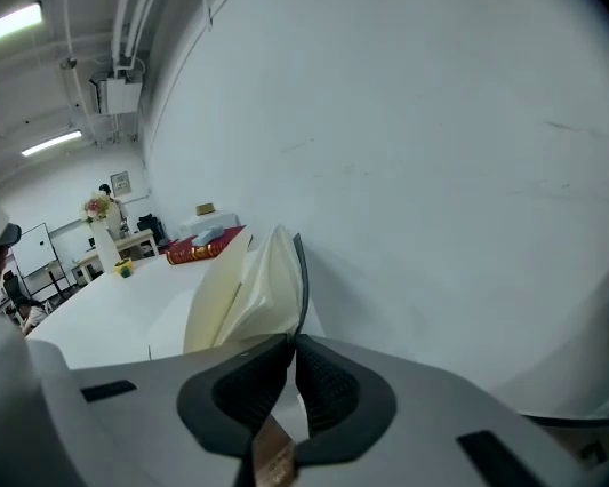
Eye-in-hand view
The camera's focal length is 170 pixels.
(1) For this photo, is the spot at <418, 141> or the spot at <329, 127> closer to the camera? Tell me briefly.
Solution: The spot at <418, 141> is the nearer one.
(2) For this photo, is the spot at <166, 279> or the spot at <189, 205> closer to the camera? Tell me briefly.
Solution: The spot at <166, 279> is the nearer one.
(3) For this photo, is the spot at <325, 290> or the spot at <168, 121> closer to the camera? Tell me briefly.
Solution: The spot at <325, 290> is the nearer one.
